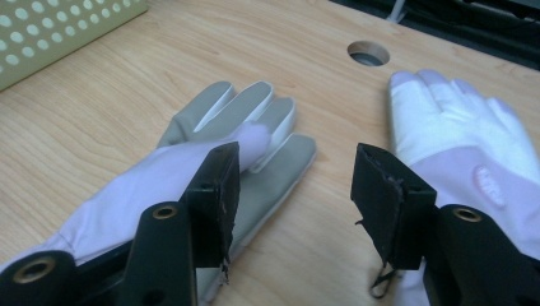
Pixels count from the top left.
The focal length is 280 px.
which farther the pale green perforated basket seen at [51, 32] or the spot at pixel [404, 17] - the spot at pixel [404, 17]
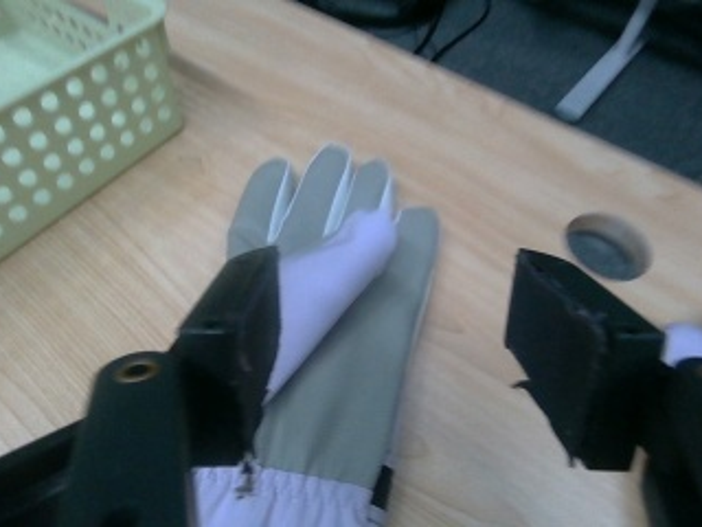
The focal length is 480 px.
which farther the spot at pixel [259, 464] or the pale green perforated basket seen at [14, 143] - the pale green perforated basket seen at [14, 143]
